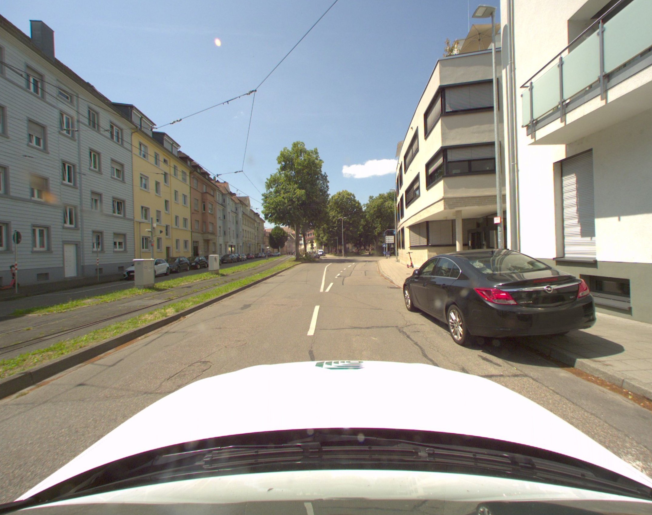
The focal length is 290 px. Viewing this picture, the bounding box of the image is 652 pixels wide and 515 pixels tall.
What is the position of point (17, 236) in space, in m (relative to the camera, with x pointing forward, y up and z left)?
(14.25, 0.96, 14.44)

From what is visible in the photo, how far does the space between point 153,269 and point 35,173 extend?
35.7 feet

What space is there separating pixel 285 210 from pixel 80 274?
896 inches

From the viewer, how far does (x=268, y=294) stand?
11.2 metres

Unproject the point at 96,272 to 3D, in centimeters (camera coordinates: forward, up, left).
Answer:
(2296, -111, 1738)

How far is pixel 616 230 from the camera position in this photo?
5.54 metres

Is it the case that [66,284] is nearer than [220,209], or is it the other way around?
[66,284]

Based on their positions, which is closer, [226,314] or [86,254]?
[226,314]

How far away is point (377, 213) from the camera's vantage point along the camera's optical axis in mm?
75075

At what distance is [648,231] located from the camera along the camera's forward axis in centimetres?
496

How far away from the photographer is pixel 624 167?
5.29 meters

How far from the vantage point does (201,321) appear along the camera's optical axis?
6972mm

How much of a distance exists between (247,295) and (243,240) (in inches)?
2808

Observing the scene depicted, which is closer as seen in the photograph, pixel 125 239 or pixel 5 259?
pixel 5 259

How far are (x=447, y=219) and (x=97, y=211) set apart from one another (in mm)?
26168

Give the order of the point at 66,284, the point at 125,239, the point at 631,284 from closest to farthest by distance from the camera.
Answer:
the point at 631,284 < the point at 66,284 < the point at 125,239

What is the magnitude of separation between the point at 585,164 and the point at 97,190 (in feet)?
94.2

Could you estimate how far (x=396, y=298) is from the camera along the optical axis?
9218mm

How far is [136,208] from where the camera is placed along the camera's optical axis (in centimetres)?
2835

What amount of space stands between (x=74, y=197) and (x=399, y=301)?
23.5m

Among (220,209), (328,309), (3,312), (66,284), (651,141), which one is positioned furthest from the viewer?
(220,209)

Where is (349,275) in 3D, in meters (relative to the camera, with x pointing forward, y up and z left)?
(19.03, -1.18, -1.56)

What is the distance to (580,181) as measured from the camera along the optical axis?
21.4 feet
